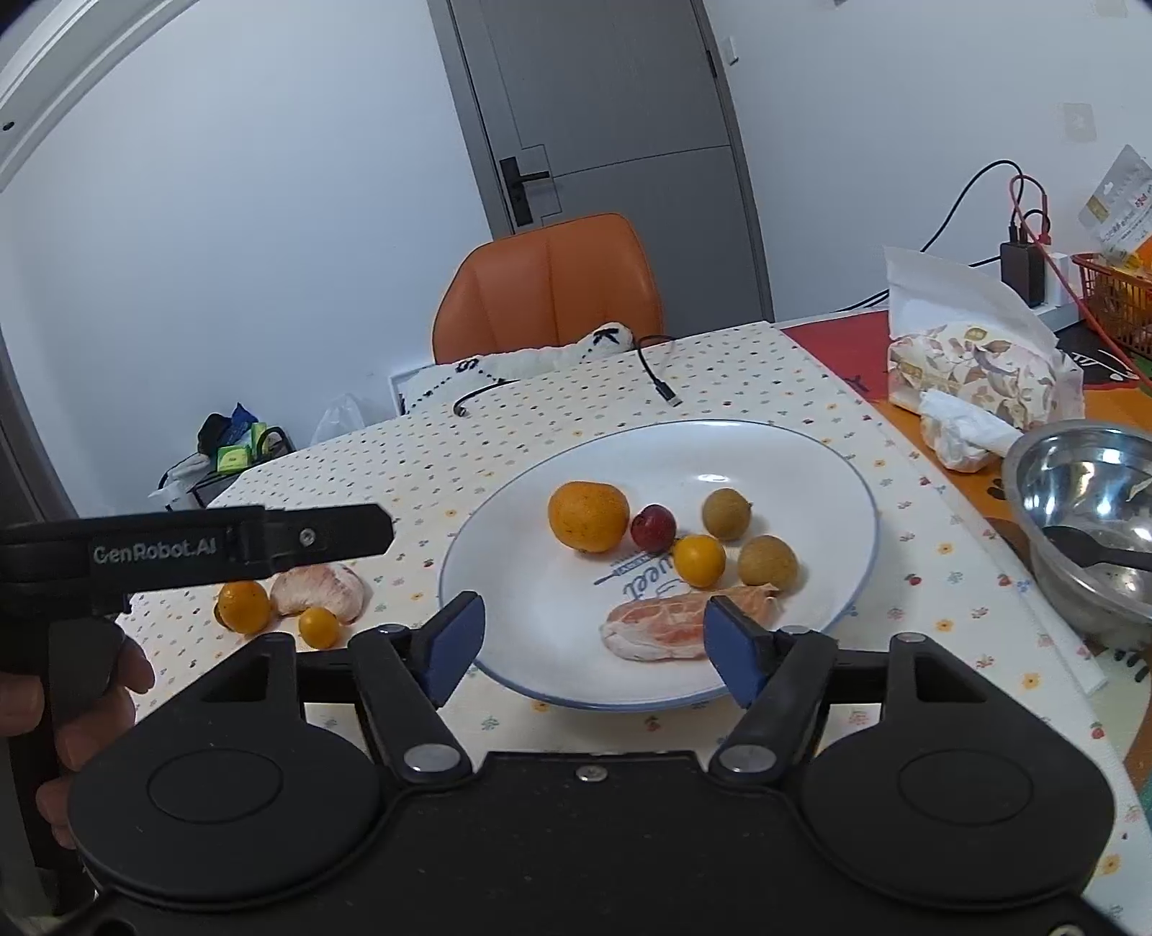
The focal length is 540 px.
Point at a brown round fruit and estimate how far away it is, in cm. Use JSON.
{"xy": [765, 560], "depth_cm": 22.2}
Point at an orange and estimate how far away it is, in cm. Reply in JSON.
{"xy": [590, 515], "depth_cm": 27.0}
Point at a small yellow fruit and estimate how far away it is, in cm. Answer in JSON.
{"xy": [698, 557], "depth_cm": 23.7}
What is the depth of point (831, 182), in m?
1.092
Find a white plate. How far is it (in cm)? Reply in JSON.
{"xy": [549, 596], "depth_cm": 27.1}
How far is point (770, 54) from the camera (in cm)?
106.9
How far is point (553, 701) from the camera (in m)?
0.171
